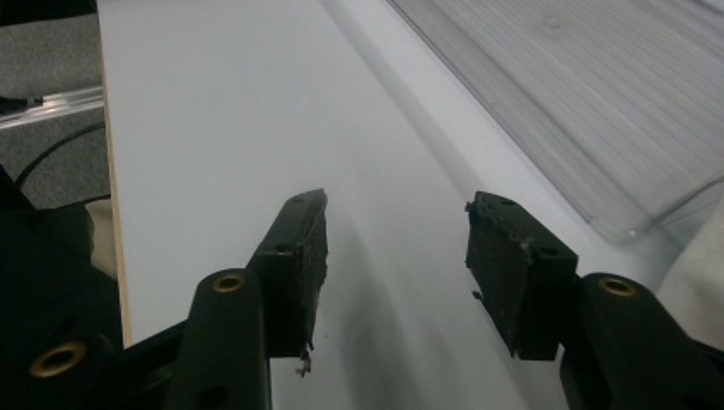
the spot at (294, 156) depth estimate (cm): 16.6
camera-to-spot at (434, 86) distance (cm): 19.4
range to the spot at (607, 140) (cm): 17.3
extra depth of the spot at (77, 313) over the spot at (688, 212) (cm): 3.2
